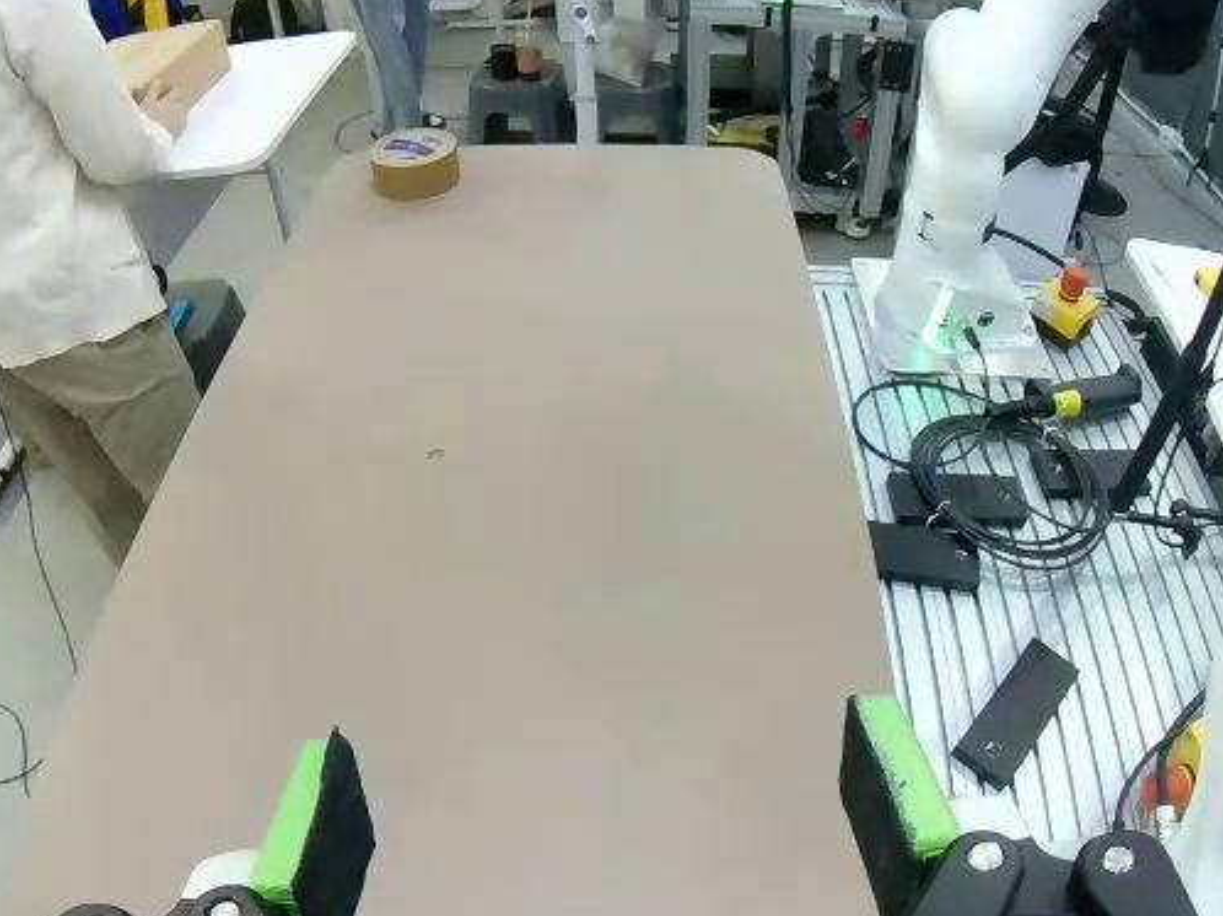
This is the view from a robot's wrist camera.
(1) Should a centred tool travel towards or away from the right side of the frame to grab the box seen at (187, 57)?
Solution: Away from
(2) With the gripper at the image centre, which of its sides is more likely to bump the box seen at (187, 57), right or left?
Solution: Left
